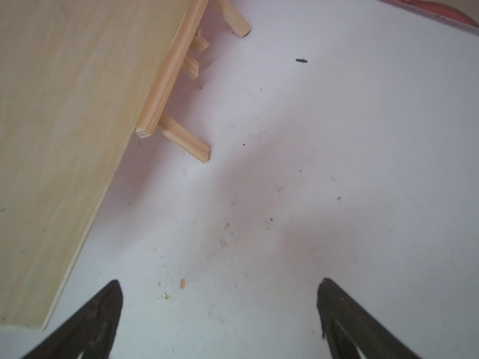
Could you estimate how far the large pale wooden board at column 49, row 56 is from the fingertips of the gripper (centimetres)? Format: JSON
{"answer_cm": 17.5}
